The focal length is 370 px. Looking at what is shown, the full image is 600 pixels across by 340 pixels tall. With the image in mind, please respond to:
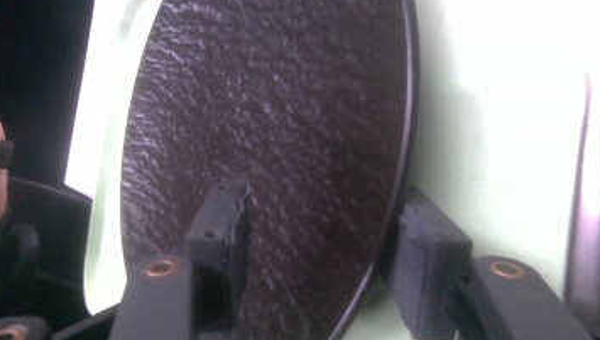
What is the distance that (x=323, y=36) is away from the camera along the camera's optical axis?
0.361 ft

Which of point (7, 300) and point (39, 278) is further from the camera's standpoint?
point (39, 278)

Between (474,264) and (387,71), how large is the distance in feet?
0.155

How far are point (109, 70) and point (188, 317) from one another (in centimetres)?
38.3

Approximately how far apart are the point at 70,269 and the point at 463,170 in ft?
1.338

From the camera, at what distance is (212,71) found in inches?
6.90

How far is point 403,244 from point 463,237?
0.041 feet

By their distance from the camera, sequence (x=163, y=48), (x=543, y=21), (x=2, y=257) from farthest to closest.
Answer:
(x=2, y=257)
(x=163, y=48)
(x=543, y=21)

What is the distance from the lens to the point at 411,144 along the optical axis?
8.7 centimetres

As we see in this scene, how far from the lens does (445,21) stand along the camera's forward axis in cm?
10.6

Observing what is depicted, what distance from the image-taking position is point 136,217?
216 millimetres

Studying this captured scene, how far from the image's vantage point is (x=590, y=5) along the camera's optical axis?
8.3 cm

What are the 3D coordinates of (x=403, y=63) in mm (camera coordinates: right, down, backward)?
(24, -25, -87)

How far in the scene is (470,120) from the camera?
3.90 inches

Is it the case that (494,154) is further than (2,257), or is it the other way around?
(2,257)

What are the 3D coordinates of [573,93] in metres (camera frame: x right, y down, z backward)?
(0.059, -0.017, -0.084)

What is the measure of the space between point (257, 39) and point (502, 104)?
9.4 centimetres

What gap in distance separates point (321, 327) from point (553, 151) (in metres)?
0.068

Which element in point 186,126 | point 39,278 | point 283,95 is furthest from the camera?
point 39,278

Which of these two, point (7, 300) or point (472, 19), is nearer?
point (472, 19)

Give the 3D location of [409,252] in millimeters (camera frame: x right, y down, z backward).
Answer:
(22, 16, -74)

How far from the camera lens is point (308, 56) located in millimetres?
116

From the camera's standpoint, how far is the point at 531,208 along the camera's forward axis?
0.286ft
